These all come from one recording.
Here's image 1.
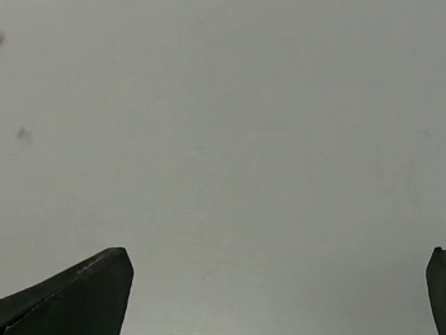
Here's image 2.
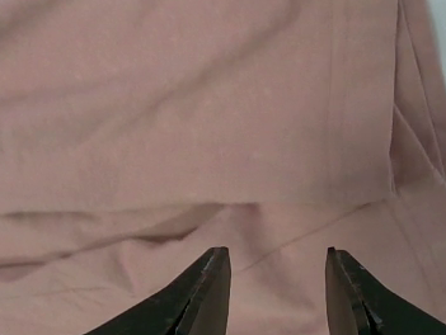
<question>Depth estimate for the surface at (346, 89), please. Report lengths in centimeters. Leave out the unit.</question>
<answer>20.2</answer>
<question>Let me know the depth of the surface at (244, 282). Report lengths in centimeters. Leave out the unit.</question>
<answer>23.3</answer>
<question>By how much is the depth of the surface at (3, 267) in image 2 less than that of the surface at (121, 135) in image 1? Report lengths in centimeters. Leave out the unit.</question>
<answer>29.0</answer>
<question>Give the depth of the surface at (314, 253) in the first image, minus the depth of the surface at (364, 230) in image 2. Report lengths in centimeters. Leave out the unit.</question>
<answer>24.0</answer>
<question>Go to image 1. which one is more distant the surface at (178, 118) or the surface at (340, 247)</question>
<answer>surface at (178, 118)</answer>
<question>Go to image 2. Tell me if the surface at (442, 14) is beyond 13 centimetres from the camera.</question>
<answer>Yes</answer>
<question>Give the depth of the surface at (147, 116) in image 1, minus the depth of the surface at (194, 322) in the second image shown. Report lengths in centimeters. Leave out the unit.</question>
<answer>46.8</answer>
